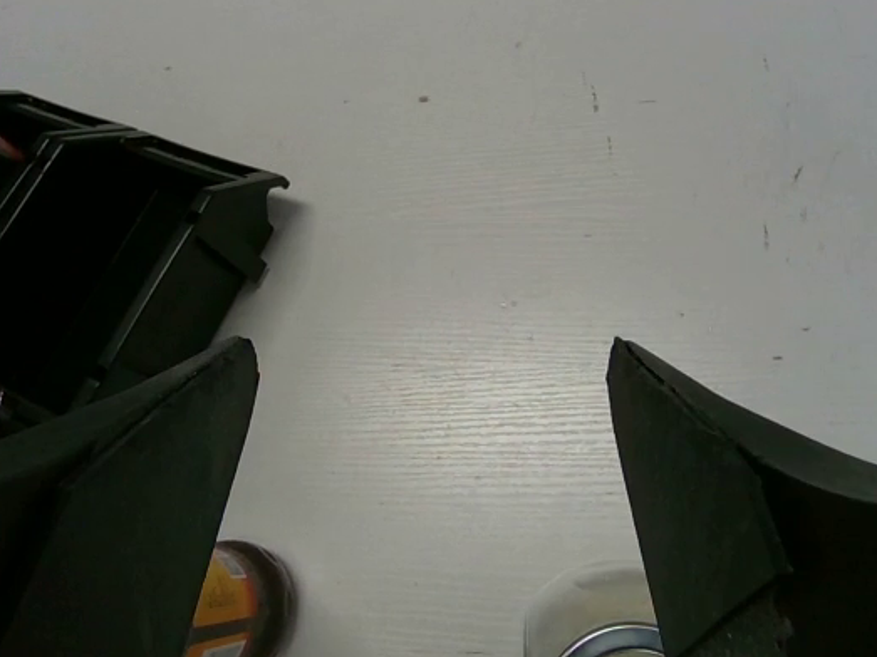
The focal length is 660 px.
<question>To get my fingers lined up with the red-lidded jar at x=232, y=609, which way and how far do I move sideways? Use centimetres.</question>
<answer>left by 9.0 cm</answer>
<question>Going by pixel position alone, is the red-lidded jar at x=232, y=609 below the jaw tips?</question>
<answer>yes</answer>
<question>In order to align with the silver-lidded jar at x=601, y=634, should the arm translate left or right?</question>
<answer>right</answer>
